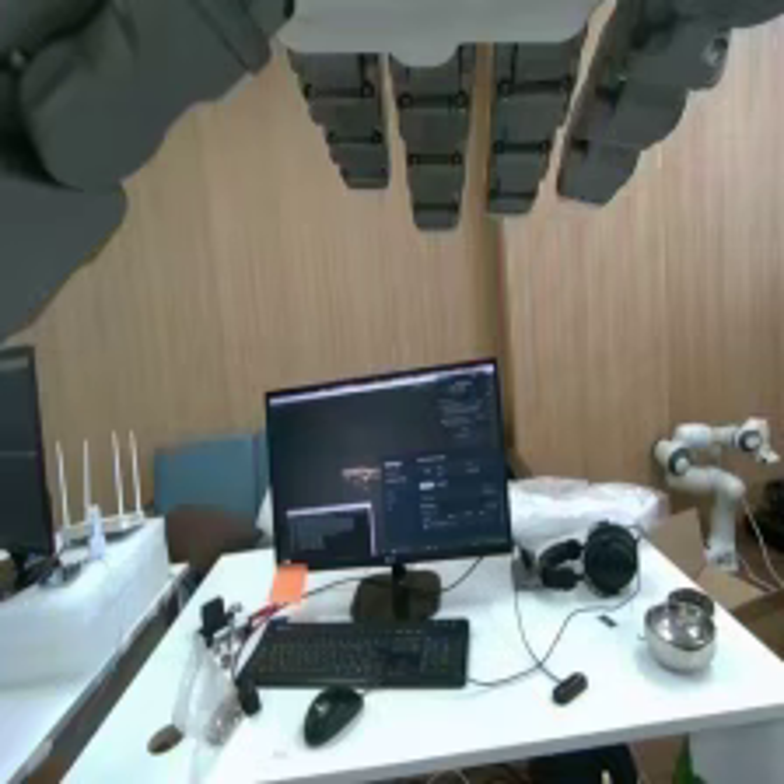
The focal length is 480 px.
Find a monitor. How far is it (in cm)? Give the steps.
Pixel: (397, 470)
Edges: (274, 483), (500, 463)
Size in the image = √((500 - 274)² + (483 - 463)²) = 227 px
Real size ≈ 52.0 cm
Depth = focal length × real size / size in the image = 480 × 52.0 / 227 = 110.0 cm
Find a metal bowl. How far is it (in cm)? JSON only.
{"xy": [680, 638], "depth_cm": 80.9}
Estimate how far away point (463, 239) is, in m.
2.68
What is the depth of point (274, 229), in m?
2.65
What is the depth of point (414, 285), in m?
2.70
